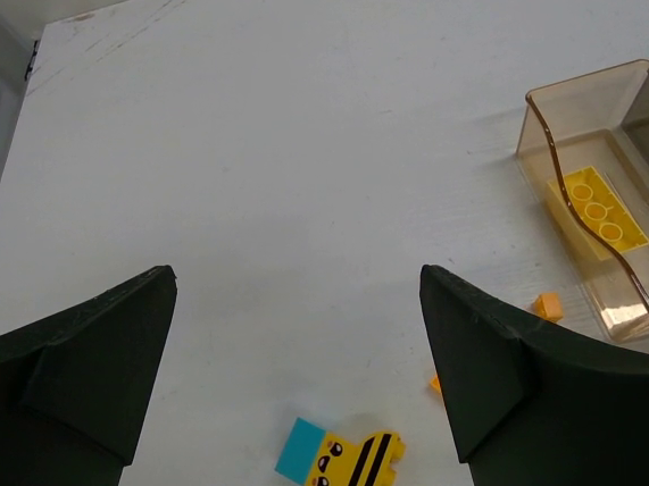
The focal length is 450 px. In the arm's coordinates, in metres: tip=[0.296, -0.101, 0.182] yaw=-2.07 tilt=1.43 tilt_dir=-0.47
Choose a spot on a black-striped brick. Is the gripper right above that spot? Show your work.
Black-striped brick: pixel (359, 462)
Where the gripper would land: (357, 379)
Error right in the image ≈ 0.001 m
Error up in the image ≈ -0.051 m
Image right, in the arm's axes = (cos(yaw), sin(yaw)) = (cos(-2.07), sin(-2.07)) = (-0.479, -0.878)
Image up, in the arm's axes = (-sin(yaw), cos(yaw)) = (0.878, -0.479)
Move = error right × image right + error up × image up = 0.001 × (-0.479, -0.878) + (-0.051) × (0.878, -0.479) = (-0.045, 0.024) m
Target = tip + move = (0.296, -0.101) + (-0.045, 0.024) = (0.251, -0.077) m
Length of the move = √((-0.045)² + 0.024²) = 0.051 m
Lined up (within 0.02 m)? 0.051 ≥ 0.02, so no
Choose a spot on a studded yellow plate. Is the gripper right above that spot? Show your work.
Studded yellow plate: pixel (598, 212)
Where the gripper would land: (357, 379)
Error right in the image ≈ 0.166 m
Error up in the image ≈ 0.089 m
Image right, in the arm's axes = (cos(yaw), sin(yaw)) = (cos(-2.07), sin(-2.07)) = (-0.479, -0.878)
Image up, in the arm's axes = (-sin(yaw), cos(yaw)) = (0.878, -0.479)
Move = error right × image right + error up × image up = 0.166 × (-0.479, -0.878) + 0.089 × (0.878, -0.479) = (-0.001, -0.188) m
Target = tip + move = (0.296, -0.101) + (-0.001, -0.188) = (0.295, -0.289) m
Length of the move = √((-0.001)² + (-0.188)²) = 0.188 m
Lined up (within 0.02 m)? 0.188 ≥ 0.02, so no
